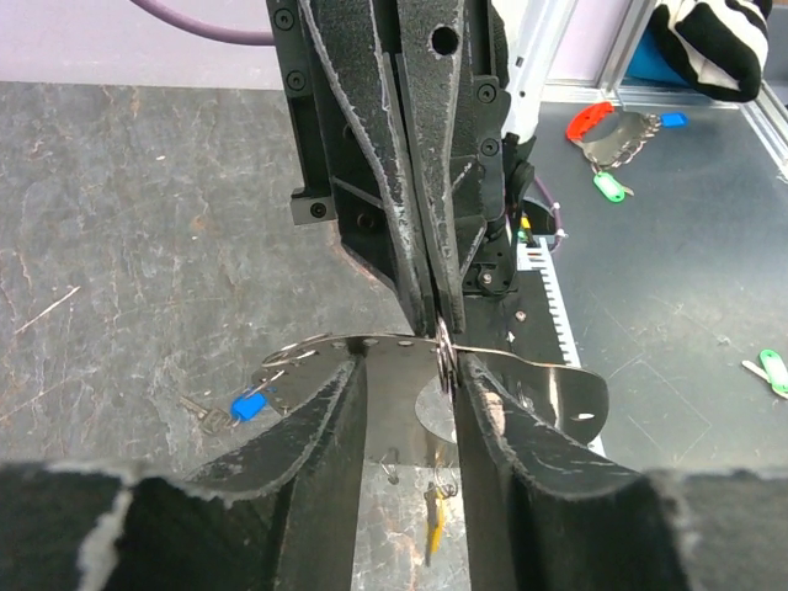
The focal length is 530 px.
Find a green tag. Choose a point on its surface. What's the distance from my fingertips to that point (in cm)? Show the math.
Where the fingertips would meet: pixel (408, 363), depth ≈ 14.9 cm
Green tag: pixel (775, 368), depth ≈ 54.7 cm
Ahead = object depth - fingertip depth = 54.7 - 14.9 = 39.8 cm
Right of the fingertips ≈ 37.4 cm
Down from the fingertips ≈ 5.6 cm
Total distance = sqrt(ahead^2 + right^2 + down^2) = sqrt(39.8^2 + 37.4^2 + 5.6^2) = 54.9 cm
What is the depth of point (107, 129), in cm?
67.2
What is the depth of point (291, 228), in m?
0.603
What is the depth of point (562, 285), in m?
0.590
